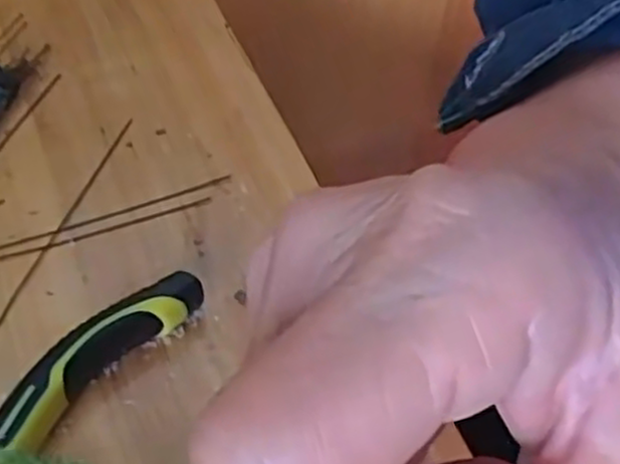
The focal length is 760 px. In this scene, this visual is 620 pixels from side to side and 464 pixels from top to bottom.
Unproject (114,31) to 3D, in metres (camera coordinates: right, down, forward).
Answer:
(-0.085, -0.087, 0.328)

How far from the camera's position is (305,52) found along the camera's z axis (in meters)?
0.494

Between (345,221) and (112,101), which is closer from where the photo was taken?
(345,221)

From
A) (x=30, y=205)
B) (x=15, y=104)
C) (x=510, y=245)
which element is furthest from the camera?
(x=15, y=104)

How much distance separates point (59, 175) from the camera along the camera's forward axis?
27.4cm

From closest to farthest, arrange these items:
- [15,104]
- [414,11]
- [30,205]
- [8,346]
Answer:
[8,346]
[30,205]
[15,104]
[414,11]

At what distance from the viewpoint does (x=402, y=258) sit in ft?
0.322

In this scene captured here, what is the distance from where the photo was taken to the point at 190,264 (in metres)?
0.252

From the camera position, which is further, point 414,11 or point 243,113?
point 414,11

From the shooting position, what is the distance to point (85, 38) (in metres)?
0.323

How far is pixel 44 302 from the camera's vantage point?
0.238 m

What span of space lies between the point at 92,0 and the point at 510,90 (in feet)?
0.738

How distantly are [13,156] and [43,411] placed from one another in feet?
0.383

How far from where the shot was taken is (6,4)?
1.121ft

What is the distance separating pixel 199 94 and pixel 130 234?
0.245 feet

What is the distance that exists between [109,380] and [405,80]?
14.61 inches

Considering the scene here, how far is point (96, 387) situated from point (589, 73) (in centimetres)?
15.7

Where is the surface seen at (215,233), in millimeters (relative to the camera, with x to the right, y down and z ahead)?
(-33, 1, 261)

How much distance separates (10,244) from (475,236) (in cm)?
19.7

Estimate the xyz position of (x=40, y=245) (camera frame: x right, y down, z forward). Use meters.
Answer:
(-0.092, 0.005, 0.253)

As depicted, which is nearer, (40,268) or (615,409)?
(615,409)

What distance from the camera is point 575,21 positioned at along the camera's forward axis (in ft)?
0.614

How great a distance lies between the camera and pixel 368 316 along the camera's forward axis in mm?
96
